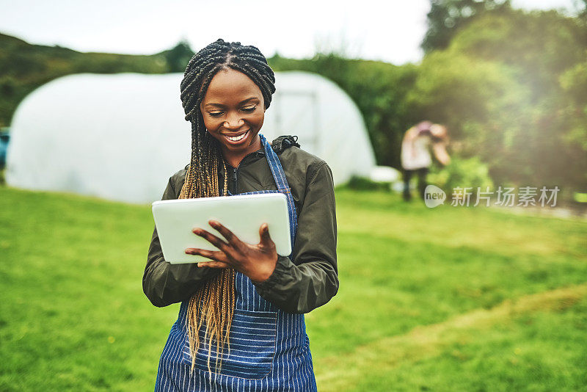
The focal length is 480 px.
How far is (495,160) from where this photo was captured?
1191cm

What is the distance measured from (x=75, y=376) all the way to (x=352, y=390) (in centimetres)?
207

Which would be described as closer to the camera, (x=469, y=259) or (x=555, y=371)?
(x=555, y=371)

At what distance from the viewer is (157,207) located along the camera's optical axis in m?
1.17

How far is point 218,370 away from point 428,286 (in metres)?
4.85

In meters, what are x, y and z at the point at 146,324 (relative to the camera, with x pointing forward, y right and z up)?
(4.70, -1.43, -1.25)

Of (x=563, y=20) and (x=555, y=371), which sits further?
(x=563, y=20)

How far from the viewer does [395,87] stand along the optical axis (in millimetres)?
16562

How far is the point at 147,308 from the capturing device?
16.8ft

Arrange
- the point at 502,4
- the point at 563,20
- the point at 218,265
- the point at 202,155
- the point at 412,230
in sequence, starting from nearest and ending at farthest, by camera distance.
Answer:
the point at 218,265, the point at 202,155, the point at 412,230, the point at 563,20, the point at 502,4

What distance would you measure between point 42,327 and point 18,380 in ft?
3.25

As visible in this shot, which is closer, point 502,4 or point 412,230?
point 412,230

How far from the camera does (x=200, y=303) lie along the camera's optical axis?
1.46m

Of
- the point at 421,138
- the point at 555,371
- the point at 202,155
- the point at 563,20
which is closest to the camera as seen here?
the point at 202,155

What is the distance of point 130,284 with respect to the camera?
5781 mm

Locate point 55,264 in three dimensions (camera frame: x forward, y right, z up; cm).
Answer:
(626, -308, -89)

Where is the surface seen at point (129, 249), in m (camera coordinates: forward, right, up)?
(7.20, -2.44, -0.80)

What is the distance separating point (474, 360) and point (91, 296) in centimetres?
393

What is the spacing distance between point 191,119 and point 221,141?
0.42ft

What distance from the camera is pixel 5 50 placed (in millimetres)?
32500

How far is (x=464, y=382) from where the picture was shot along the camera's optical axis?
375 centimetres

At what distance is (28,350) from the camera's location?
3.93m

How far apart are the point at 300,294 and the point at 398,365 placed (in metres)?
3.15
